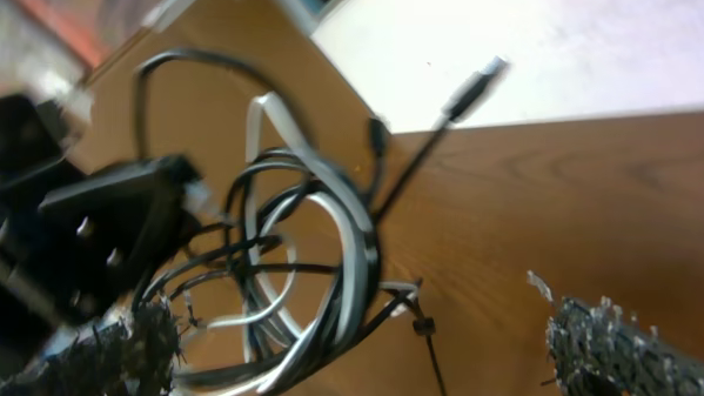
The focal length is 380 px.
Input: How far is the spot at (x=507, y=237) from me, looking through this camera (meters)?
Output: 0.509 m.
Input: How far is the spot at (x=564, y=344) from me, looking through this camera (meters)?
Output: 0.089 m.
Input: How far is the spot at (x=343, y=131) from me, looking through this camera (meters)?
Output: 1.055 m.
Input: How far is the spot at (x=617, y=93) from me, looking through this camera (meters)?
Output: 0.502 m.
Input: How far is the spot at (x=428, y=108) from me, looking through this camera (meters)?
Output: 0.863 m.
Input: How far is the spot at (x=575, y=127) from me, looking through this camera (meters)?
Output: 0.569 m.
